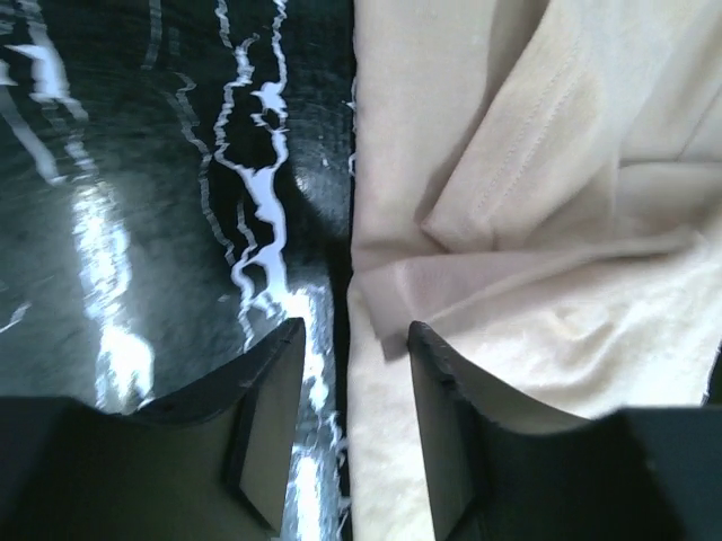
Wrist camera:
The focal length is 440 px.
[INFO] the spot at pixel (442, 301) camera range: 17.2 cm
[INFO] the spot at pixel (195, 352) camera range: 17.2 cm
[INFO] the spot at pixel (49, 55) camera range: 12.7 cm
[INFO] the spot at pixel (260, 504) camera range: 9.0 cm
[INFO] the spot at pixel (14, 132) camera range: 13.0 cm
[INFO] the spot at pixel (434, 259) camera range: 17.2 cm
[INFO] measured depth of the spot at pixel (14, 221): 13.8 cm
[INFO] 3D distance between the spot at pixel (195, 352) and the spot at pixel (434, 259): 10.0 cm
